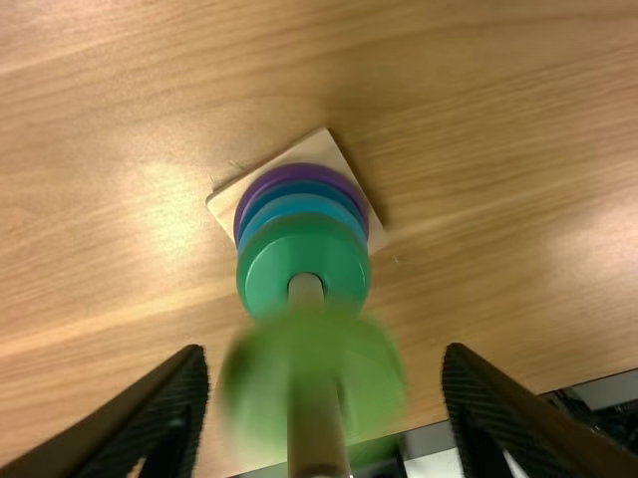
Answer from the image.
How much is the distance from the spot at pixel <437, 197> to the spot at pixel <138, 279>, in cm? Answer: about 21 cm
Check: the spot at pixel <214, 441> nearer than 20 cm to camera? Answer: no
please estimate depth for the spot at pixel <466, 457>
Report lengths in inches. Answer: about 3 in
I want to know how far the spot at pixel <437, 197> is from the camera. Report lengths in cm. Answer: about 26 cm
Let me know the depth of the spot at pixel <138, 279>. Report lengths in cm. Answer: about 26 cm
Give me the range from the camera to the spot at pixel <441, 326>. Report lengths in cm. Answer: about 30 cm
